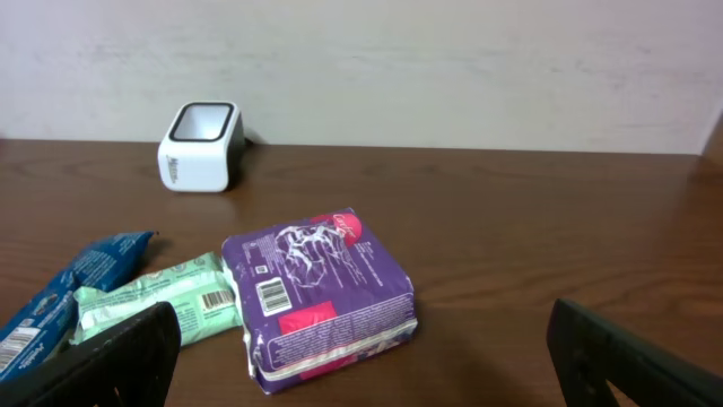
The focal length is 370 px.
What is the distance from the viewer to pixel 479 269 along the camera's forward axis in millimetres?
360

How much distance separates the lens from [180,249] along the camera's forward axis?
37.9 cm

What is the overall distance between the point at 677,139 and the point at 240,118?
2.306 ft

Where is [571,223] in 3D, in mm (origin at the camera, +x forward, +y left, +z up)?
(432, -253, -25)

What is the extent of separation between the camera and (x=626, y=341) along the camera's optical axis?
7.1 cm

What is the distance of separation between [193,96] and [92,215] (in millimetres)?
242

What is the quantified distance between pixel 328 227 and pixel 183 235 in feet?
0.63

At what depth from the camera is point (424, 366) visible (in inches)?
10.55

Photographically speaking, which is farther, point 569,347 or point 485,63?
point 485,63

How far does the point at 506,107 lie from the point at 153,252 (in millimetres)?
532

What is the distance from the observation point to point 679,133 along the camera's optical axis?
1.961 ft

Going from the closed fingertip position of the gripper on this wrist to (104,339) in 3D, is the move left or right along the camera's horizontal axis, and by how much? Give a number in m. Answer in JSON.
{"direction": "left", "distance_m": 0.051}

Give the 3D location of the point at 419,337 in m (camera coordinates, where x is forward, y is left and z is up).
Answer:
(0.290, -0.049, -0.108)

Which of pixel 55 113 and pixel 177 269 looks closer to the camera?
pixel 177 269

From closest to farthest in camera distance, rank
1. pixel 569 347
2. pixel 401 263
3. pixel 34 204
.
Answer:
pixel 569 347, pixel 401 263, pixel 34 204

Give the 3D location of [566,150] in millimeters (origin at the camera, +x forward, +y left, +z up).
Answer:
(615, -352, 86)

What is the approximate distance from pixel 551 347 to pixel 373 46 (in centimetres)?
51.6

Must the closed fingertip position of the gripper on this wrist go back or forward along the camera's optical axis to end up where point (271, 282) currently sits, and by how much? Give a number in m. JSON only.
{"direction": "forward", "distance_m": 0.166}

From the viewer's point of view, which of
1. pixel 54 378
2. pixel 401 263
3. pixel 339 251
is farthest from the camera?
pixel 401 263

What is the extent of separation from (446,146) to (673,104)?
14.12 inches

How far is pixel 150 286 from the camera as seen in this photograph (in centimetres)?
28.4

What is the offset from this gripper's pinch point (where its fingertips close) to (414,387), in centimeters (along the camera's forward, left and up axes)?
(16.0, -3.9, -9.5)

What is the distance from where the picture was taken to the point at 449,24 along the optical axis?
52.0 centimetres

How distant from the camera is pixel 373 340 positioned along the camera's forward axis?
10.22 inches

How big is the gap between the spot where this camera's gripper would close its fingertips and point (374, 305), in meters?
0.16

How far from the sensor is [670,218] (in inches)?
17.57

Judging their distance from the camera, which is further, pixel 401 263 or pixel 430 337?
pixel 401 263
